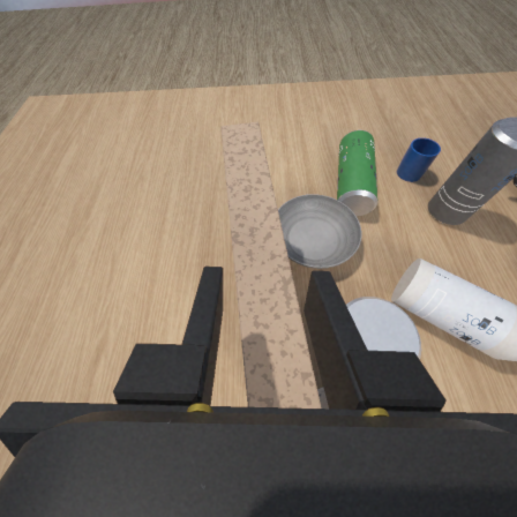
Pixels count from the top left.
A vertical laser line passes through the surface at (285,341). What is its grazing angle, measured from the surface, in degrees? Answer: 90
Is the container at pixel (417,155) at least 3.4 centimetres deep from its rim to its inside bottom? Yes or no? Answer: Yes.
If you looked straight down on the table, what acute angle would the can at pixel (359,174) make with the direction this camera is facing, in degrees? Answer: 13
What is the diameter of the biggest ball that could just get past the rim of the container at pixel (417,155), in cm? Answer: 3.6
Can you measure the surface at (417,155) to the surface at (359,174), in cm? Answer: 9.9
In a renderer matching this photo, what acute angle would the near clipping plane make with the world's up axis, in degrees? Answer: 62
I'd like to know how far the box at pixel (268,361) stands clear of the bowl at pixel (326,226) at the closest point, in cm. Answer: 1.1
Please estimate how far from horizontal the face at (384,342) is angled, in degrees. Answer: 0
